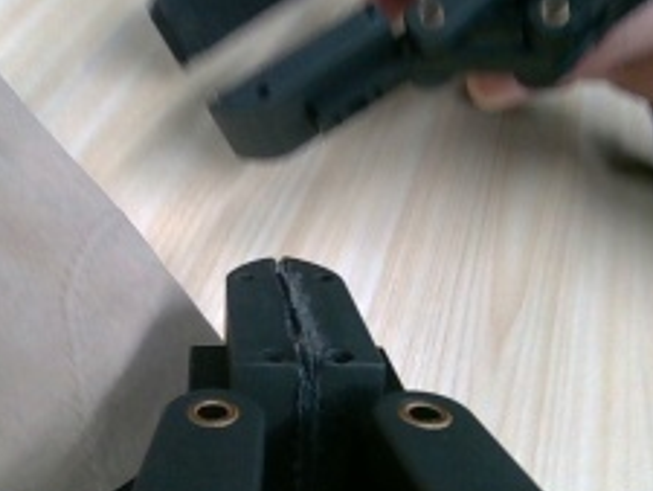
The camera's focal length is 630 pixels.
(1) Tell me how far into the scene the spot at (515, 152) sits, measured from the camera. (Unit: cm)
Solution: 24.5
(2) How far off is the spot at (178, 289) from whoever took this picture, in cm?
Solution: 14.0
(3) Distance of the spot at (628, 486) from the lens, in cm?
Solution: 18.1
